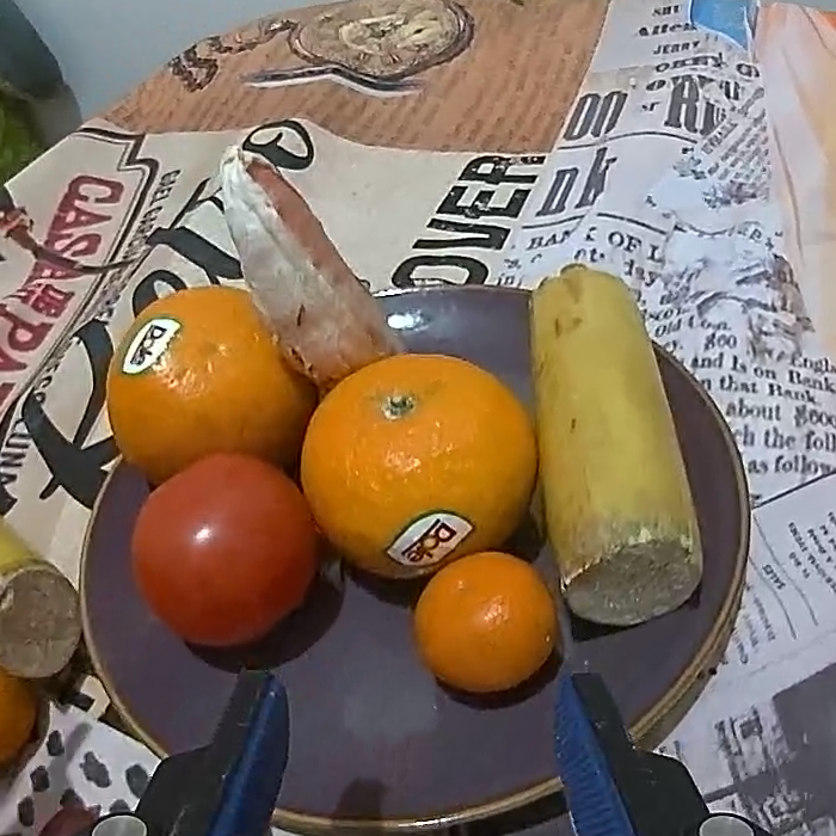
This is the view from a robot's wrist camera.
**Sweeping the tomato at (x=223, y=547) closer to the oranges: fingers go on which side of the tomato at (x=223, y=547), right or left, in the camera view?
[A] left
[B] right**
[A]

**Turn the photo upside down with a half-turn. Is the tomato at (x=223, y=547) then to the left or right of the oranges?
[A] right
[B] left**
[A]

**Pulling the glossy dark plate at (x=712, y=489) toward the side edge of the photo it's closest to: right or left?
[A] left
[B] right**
[B]

